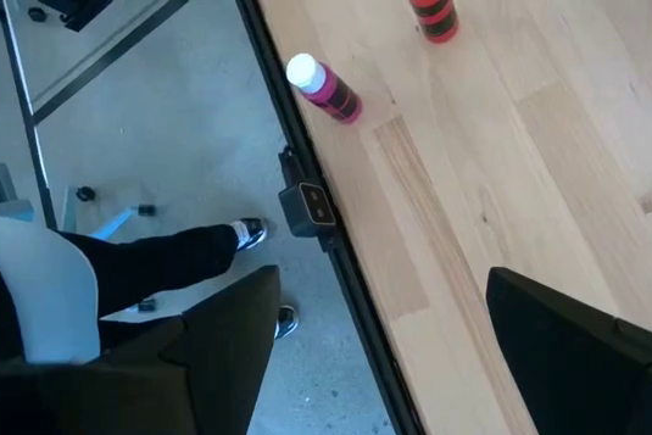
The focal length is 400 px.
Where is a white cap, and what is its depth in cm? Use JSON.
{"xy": [305, 68], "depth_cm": 31.9}
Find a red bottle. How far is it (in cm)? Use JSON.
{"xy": [326, 90], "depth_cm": 33.9}
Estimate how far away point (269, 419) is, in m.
1.376
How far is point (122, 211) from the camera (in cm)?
159.2
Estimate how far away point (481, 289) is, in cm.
35.0
